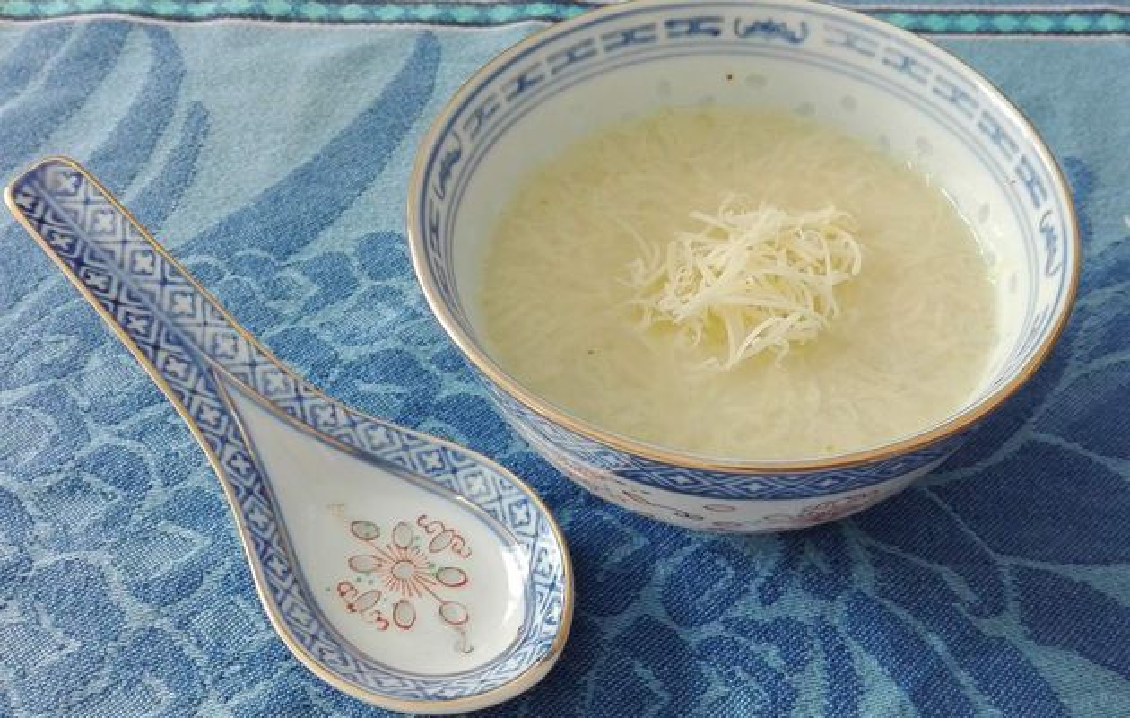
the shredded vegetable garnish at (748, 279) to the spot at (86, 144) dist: 14.9 cm.
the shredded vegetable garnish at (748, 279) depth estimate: 29.7 cm.
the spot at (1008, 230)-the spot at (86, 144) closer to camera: The spot at (1008, 230).
